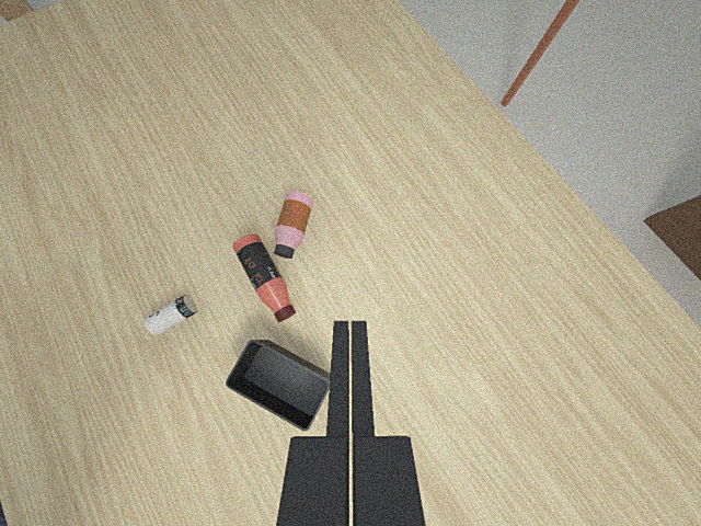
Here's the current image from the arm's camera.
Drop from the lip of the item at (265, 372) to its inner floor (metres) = 0.06
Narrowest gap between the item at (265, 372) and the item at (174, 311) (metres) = 0.11
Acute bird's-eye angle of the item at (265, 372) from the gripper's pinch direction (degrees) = 27
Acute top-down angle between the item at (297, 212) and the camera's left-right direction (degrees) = 78
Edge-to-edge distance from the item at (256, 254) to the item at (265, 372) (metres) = 0.03
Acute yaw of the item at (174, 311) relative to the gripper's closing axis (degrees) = 32
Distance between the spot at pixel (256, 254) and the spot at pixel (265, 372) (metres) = 0.17
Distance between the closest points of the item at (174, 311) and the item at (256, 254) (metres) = 0.09
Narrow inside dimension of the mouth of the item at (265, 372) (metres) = 0.06
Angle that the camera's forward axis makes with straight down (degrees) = 15
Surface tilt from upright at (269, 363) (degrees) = 90
